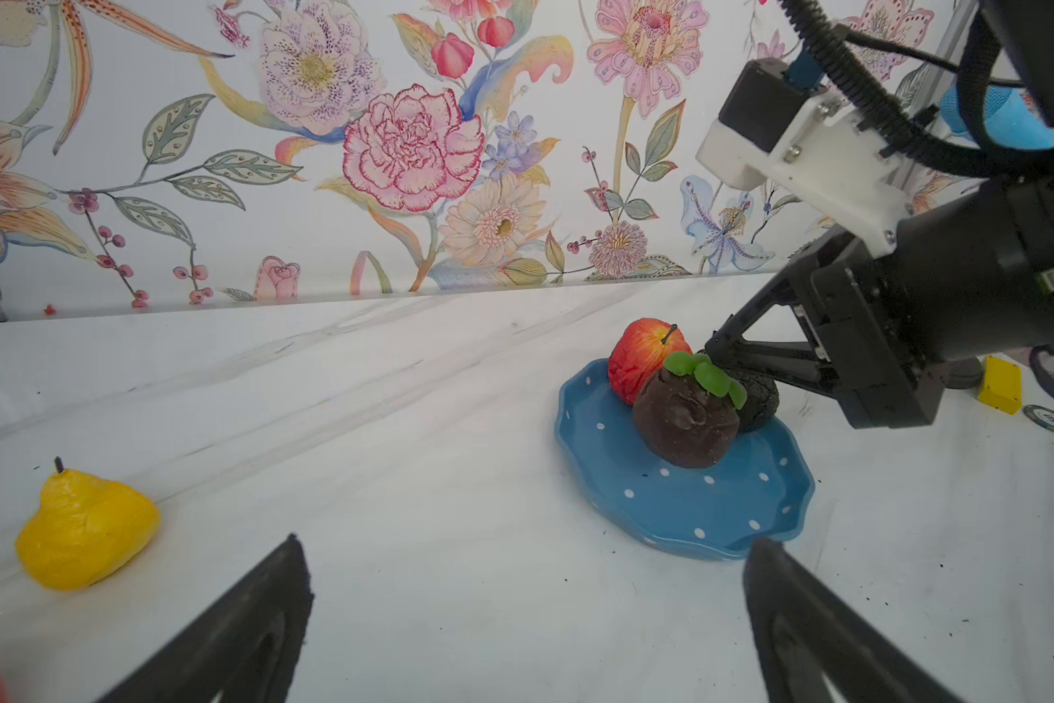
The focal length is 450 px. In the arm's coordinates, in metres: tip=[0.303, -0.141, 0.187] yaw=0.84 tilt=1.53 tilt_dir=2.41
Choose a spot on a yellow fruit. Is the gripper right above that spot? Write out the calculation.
Yellow fruit: at (95, 523)
Spot straight below the gripper: below the image
Gap right in the image: about -0.216 m
Gap up in the image: about 0.096 m
Image right, in the arm's axes = (cos(yaw), sin(yaw)) = (cos(0.84), sin(0.84)) = (0.667, 0.745)
Image up, in the arm's axes = (-sin(yaw), cos(yaw)) = (-0.745, 0.667)
Move = gap right * image right + gap up * image up = -0.216 * (0.667, 0.745) + 0.096 * (-0.745, 0.667) = (-0.216, -0.097) m
New position = tip + move = (0.303, -0.141) + (-0.216, -0.097) = (0.087, -0.238) m
Length of the move = sqrt((-0.216)^2 + (-0.097)^2) = 0.237 m
Lined up (within 0.02 m)? 0.237 >= 0.02, so no
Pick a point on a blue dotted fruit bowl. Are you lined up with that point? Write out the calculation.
Blue dotted fruit bowl: at (695, 512)
Spot straight below the gripper: below the image
Gap right in the image: about 0.133 m
Gap up in the image: about 0.149 m
Image right, in the arm's axes = (cos(yaw), sin(yaw)) = (cos(0.84), sin(0.84)) = (0.667, 0.745)
Image up, in the arm's axes = (-sin(yaw), cos(yaw)) = (-0.745, 0.667)
Move = gap right * image right + gap up * image up = 0.133 * (0.667, 0.745) + 0.149 * (-0.745, 0.667) = (-0.022, 0.198) m
New position = tip + move = (0.303, -0.141) + (-0.022, 0.198) = (0.281, 0.057) m
Length of the move = sqrt((-0.022)^2 + 0.198^2) = 0.199 m
Lined up (within 0.02 m)? 0.199 >= 0.02, so no
